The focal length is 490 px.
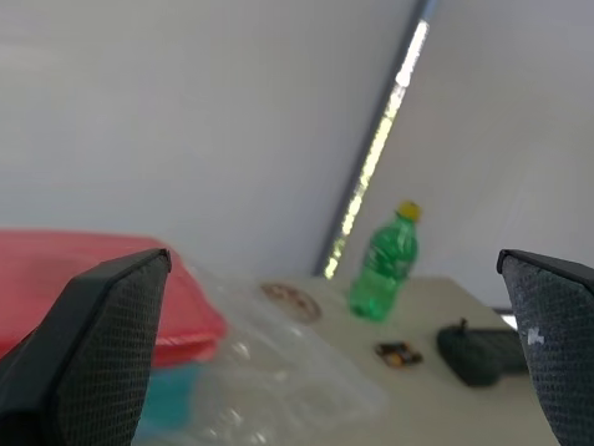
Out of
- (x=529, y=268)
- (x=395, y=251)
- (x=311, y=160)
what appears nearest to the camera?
(x=529, y=268)

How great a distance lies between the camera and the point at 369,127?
888 millimetres

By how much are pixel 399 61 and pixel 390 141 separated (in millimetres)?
147

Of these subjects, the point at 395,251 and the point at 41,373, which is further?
the point at 395,251

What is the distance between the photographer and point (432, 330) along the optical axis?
2.178ft

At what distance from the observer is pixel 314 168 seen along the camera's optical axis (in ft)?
2.855

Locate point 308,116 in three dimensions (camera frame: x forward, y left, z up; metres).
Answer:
(0.817, -0.018, 0.176)

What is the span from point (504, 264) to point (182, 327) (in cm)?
29.4

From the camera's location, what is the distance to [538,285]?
90 millimetres

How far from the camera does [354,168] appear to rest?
91.7cm

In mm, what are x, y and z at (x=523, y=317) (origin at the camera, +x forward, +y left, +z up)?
(97, -44, -18)

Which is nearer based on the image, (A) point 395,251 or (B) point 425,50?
(A) point 395,251

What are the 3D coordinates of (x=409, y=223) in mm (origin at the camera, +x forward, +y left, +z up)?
(614, -139, -1)

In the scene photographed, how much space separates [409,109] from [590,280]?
2.872 ft

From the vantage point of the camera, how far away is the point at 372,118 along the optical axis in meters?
0.884

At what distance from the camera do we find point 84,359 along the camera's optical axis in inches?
2.53

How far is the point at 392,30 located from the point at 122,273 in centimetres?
83.0

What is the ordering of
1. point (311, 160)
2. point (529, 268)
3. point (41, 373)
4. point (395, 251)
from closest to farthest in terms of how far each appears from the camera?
point (41, 373) < point (529, 268) < point (395, 251) < point (311, 160)

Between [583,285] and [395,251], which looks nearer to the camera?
[583,285]

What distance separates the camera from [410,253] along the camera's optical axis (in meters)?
0.613

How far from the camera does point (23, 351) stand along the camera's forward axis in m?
0.064

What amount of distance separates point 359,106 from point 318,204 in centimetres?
19.0
